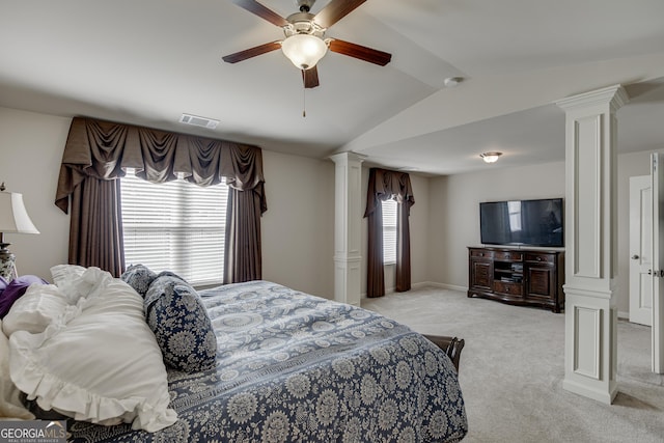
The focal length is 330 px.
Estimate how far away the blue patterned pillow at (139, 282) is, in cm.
172.1
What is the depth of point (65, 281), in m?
1.821
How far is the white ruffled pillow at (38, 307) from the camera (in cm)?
111.8
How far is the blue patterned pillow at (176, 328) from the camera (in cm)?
130.6
